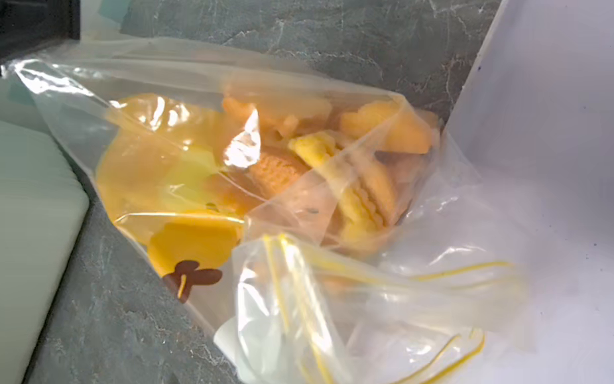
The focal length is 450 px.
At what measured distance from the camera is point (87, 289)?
457 millimetres

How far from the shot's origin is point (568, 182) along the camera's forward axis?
159mm

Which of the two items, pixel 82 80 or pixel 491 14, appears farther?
pixel 491 14

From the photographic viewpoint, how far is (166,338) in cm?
35.1

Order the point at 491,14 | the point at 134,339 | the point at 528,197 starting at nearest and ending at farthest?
1. the point at 528,197
2. the point at 491,14
3. the point at 134,339

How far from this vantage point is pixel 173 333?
0.346 meters

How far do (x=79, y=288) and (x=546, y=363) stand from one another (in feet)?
1.408

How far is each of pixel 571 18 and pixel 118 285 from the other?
38.9 cm

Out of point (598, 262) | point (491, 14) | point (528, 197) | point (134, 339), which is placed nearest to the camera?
point (598, 262)

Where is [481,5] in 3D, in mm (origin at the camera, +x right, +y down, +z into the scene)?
(84, -85, 202)

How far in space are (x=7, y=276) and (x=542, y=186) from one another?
0.461m

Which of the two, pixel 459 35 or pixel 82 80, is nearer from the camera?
pixel 82 80

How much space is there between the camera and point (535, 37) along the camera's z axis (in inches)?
6.99

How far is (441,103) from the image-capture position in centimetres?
21.0

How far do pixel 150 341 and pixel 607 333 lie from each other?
317mm

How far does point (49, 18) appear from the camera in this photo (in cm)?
14.7

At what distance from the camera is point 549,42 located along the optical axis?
172 millimetres

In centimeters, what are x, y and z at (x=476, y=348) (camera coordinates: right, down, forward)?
(6.9, 5.9, 17.1)

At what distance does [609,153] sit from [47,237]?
468mm

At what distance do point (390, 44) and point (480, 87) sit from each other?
0.064 meters

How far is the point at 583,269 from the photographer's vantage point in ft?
0.495

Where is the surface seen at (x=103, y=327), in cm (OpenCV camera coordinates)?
(-16.4, 10.5, 42.1)

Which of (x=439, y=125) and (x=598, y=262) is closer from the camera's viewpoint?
(x=598, y=262)
